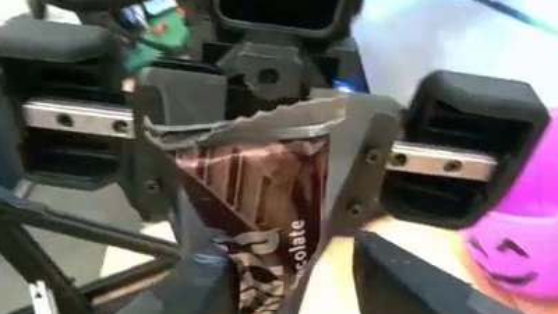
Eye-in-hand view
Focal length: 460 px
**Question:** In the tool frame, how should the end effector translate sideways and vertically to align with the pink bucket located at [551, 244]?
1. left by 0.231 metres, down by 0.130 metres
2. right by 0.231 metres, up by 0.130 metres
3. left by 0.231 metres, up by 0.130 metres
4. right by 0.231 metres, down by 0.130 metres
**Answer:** 4.

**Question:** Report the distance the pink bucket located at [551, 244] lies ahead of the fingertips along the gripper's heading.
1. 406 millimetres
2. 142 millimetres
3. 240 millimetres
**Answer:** 3.

